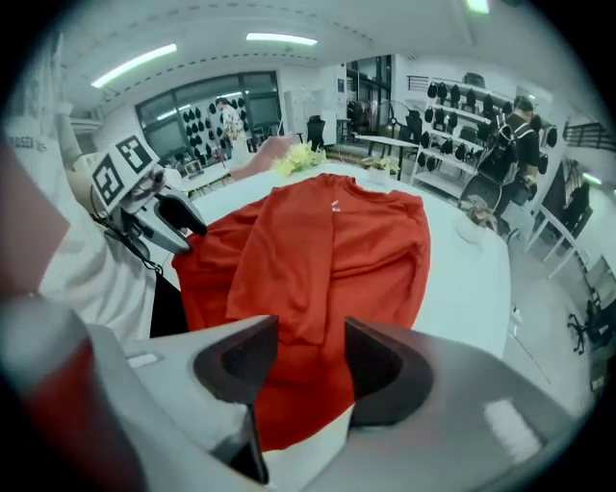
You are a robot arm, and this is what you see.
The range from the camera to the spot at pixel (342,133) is 416.0 centimeters.
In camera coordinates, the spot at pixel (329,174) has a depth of 37.0 centimeters.
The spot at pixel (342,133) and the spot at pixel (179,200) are 567.5 centimeters apart.
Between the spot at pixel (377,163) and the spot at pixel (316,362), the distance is 45.3 centimeters.
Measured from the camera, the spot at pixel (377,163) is 34.9 centimeters away.
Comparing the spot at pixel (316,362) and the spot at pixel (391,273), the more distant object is the spot at pixel (391,273).
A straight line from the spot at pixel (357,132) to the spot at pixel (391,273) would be 643.3 centimeters long.
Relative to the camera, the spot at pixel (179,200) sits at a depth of 19.8 centimeters.
